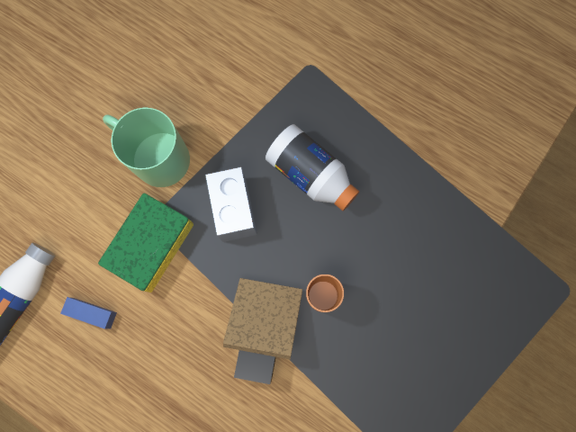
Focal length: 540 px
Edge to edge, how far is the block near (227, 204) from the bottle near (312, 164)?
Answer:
1.2 inches
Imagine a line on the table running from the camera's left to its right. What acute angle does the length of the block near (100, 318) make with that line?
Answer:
18 deg
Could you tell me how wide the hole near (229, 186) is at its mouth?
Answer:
0.8 inches
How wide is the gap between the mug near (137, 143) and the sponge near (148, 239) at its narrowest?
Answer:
0.6 inches
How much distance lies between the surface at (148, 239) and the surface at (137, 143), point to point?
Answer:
5.1 inches
